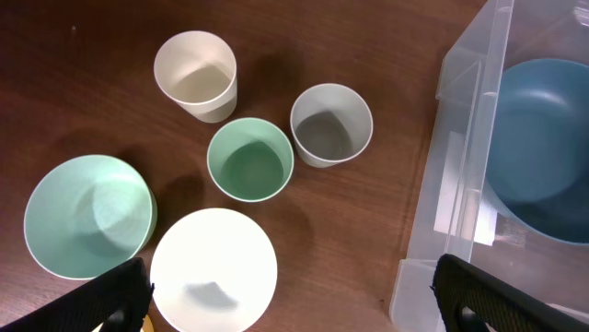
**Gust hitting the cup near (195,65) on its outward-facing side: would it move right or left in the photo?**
right

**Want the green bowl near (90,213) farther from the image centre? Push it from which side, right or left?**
right

